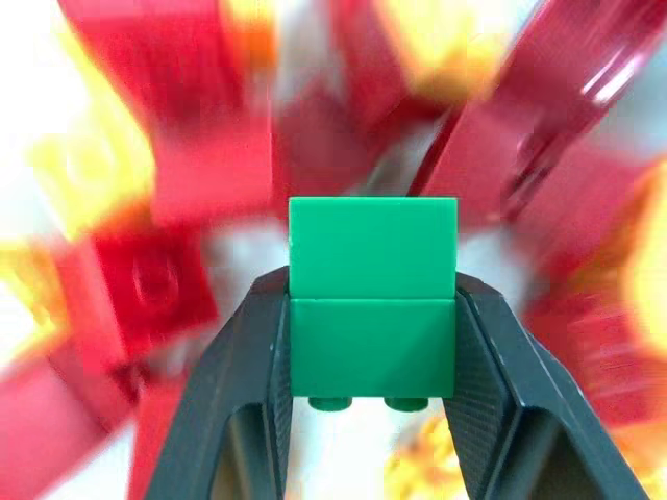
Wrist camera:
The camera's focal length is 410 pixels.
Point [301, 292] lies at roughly three inches from the camera.
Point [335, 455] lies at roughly five inches from the camera.
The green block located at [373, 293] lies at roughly three inches from the camera.
